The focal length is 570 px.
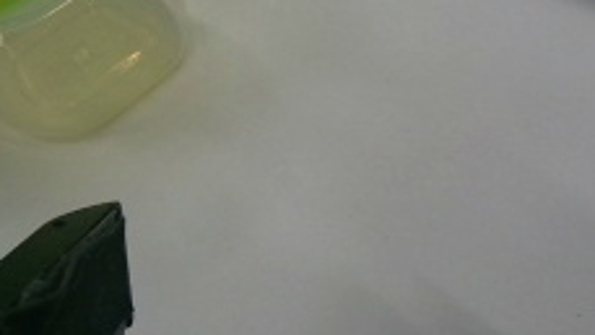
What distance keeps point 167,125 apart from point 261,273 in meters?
0.061

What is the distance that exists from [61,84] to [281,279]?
108mm

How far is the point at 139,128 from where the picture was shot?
18.1cm

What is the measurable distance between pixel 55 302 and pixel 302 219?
0.090 m

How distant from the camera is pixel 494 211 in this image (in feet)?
0.487

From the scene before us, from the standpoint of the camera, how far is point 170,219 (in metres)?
0.161

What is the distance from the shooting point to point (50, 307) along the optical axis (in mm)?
70

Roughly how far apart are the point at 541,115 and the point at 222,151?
0.311ft

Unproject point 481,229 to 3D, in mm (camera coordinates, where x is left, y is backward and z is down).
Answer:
(-49, -146, 16)

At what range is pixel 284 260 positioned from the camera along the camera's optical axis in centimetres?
14.9

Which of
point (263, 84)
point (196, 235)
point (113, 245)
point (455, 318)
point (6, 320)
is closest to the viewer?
point (6, 320)

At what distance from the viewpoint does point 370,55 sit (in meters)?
0.185

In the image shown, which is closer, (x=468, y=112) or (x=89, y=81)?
(x=468, y=112)

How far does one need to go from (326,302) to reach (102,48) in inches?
4.92

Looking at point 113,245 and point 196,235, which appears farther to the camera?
point 196,235

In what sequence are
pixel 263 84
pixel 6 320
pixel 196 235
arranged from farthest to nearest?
pixel 263 84 → pixel 196 235 → pixel 6 320

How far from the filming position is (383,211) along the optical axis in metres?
0.153

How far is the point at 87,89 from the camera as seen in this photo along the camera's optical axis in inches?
7.63

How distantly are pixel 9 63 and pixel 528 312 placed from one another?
0.621 ft

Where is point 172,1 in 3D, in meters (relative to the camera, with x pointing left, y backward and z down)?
(0.046, -0.212, -0.061)

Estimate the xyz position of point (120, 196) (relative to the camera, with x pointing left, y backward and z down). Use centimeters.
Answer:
(5.2, -16.8, 0.9)

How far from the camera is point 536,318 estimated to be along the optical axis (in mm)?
131

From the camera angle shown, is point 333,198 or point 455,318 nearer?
point 455,318
